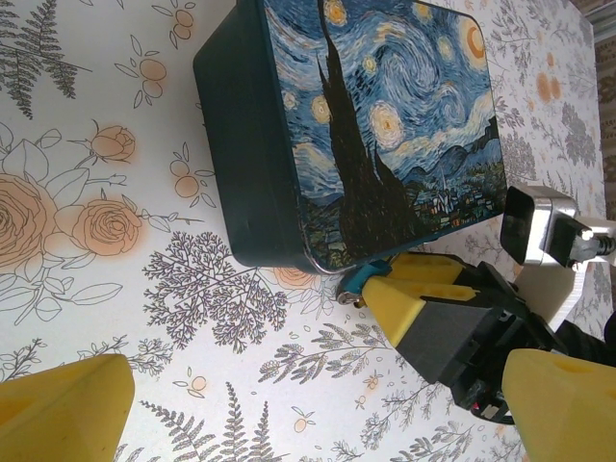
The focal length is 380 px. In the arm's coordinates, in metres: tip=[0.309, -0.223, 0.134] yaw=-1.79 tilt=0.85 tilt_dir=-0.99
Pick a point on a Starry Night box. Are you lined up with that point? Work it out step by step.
Starry Night box: pixel (349, 115)
Spot straight below the gripper: (171, 325)
Offset right in the image ≈ 0.051 m
Offset up in the image ≈ 0.094 m
Image right, in the arm's axes = (cos(yaw), sin(yaw)) = (cos(-1.79), sin(-1.79)) = (-0.217, -0.976)
Image up, in the arm's axes = (-sin(yaw), cos(yaw)) = (0.976, -0.217)
Move = offset right × image right + offset up × image up = 0.051 × (-0.217, -0.976) + 0.094 × (0.976, -0.217) = (0.081, -0.070) m
New position = tip + move = (0.309, -0.223) + (0.081, -0.070) = (0.390, -0.293) m
Length of the move = √(0.081² + (-0.070)²) = 0.107 m
Lined up (within 0.02 m)? 0.107 ≥ 0.02, so no
